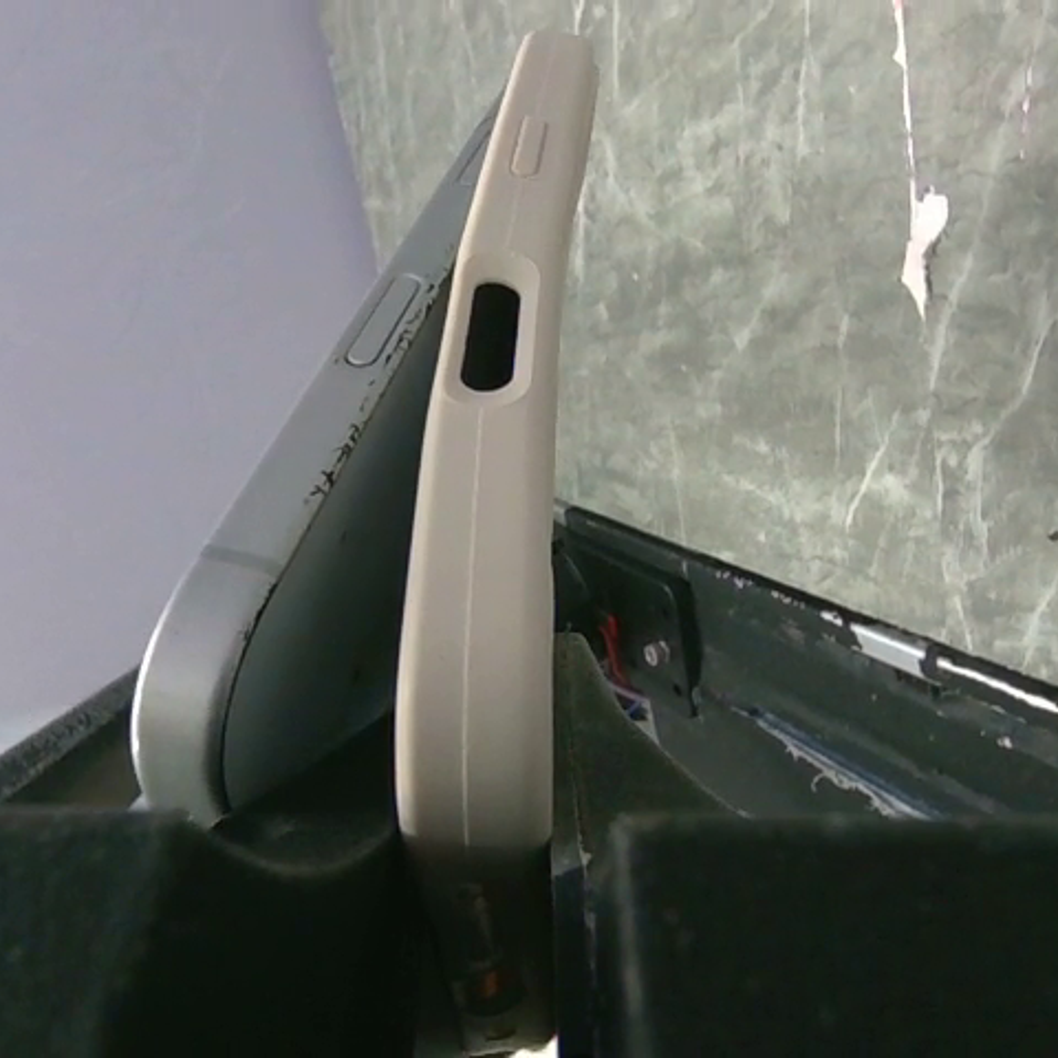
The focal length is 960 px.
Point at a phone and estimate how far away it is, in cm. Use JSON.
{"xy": [474, 721], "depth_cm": 7.1}
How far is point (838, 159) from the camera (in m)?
0.276
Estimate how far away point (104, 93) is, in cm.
61.8
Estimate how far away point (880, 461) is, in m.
0.298
